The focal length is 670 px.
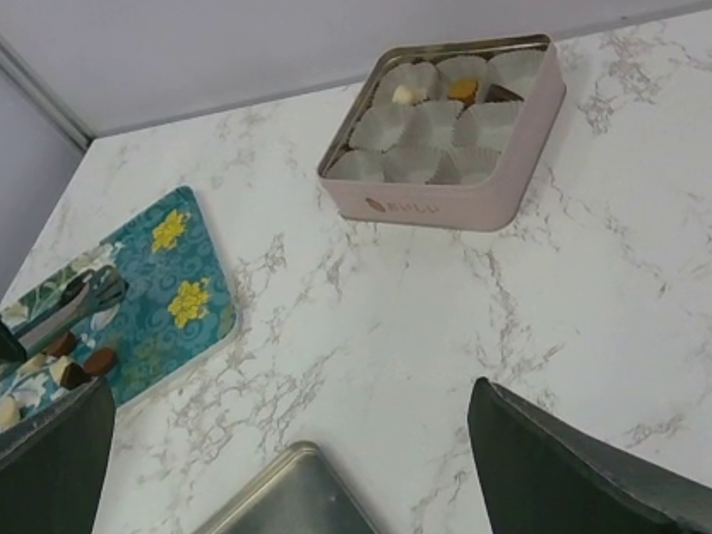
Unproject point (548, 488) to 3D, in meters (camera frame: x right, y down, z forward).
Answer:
(0.030, 0.034, 0.104)

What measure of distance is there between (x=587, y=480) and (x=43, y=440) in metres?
0.083

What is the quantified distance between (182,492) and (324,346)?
175 mm

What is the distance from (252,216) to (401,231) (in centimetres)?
19.1

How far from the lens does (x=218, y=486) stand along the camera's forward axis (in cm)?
54.2

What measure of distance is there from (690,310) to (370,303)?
246mm

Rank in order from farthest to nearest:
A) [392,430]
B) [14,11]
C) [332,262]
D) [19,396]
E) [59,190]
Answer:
1. [59,190]
2. [14,11]
3. [19,396]
4. [332,262]
5. [392,430]

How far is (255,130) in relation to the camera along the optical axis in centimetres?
83.4

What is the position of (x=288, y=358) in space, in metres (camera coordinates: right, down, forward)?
(-0.061, 0.082, 0.593)

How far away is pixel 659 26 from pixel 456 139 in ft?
0.695

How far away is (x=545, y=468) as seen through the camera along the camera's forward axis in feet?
0.345

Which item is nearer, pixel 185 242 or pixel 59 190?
pixel 185 242

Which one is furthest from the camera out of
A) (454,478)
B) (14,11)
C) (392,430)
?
(14,11)

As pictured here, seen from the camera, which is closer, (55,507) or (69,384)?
(55,507)

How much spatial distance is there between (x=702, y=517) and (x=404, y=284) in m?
0.513

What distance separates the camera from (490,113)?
0.635m

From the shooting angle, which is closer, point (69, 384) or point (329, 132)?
point (69, 384)

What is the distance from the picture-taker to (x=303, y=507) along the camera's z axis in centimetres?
49.6

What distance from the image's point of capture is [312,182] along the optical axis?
28.64 inches

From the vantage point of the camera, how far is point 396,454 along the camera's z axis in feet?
1.624

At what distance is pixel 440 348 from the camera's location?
1.754 ft

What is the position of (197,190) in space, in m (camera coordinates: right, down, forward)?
(-0.194, -0.093, 0.812)

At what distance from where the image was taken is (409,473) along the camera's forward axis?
48.1 cm
